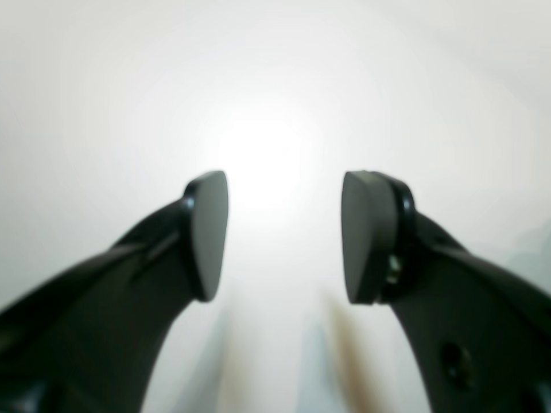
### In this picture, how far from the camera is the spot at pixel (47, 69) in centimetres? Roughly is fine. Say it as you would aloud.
twenty-five centimetres

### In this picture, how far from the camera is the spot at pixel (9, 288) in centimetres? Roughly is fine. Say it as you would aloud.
nineteen centimetres

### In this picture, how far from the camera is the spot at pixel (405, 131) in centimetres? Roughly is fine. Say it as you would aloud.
twenty-two centimetres

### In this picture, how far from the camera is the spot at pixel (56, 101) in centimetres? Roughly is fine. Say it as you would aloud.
twenty-four centimetres

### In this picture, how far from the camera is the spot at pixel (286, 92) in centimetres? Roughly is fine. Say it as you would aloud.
twenty-four centimetres

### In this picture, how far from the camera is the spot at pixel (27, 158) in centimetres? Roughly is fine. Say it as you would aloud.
twenty-two centimetres

